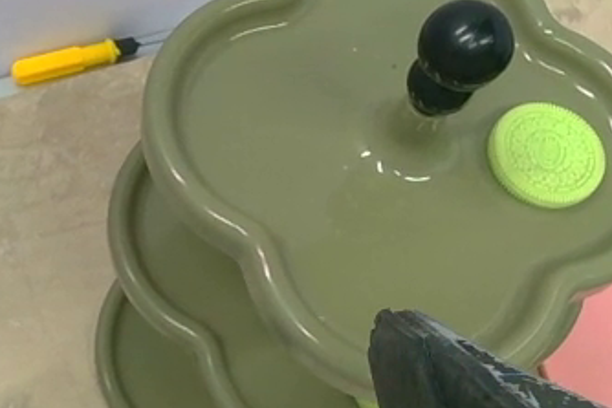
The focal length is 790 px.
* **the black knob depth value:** 0.243 m.
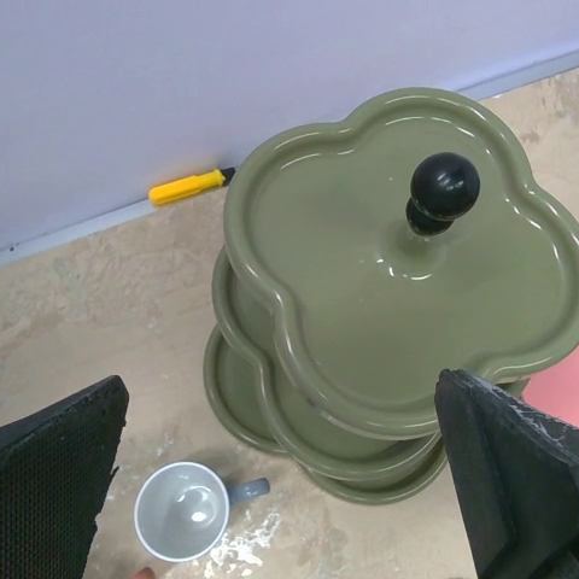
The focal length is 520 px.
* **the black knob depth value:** 0.221 m.
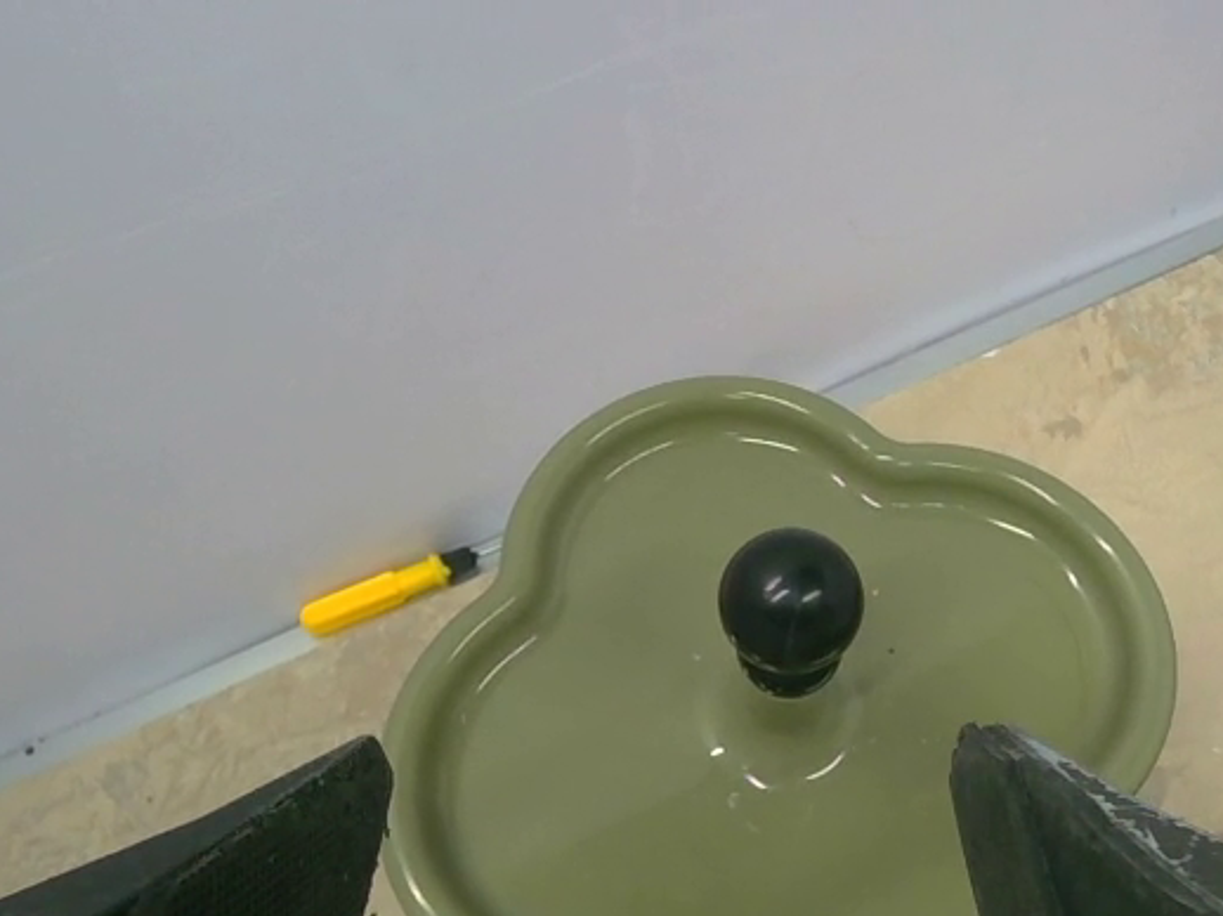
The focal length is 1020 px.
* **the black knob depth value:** 0.202 m.
